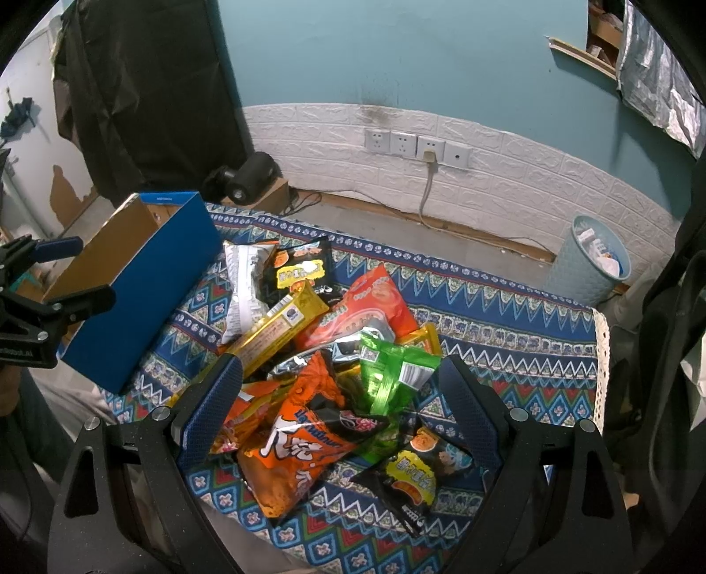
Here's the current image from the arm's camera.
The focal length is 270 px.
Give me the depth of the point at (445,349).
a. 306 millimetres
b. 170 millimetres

a. 306 millimetres

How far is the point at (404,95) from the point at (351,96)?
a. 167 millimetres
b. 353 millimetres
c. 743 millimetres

a. 167 millimetres

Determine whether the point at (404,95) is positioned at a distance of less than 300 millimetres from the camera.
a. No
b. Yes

a. No

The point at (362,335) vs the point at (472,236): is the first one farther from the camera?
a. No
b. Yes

a. No

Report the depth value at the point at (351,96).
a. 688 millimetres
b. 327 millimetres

a. 688 millimetres

